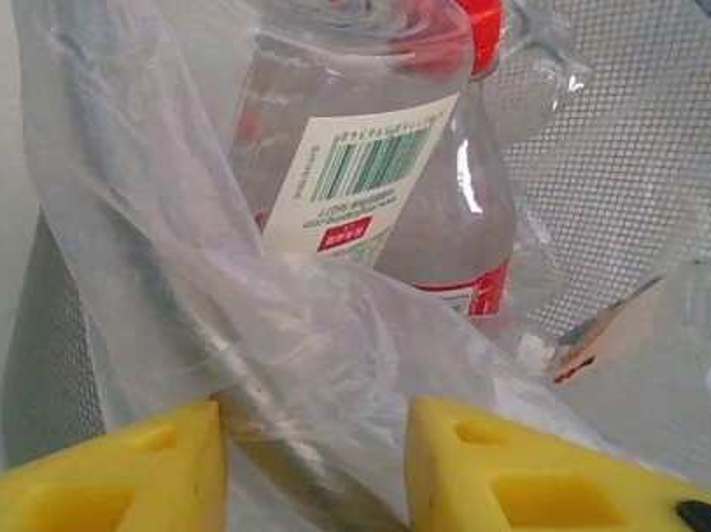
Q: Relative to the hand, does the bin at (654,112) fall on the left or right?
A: That's right.
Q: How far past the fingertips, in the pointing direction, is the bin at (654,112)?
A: Approx. 17.0 centimetres.
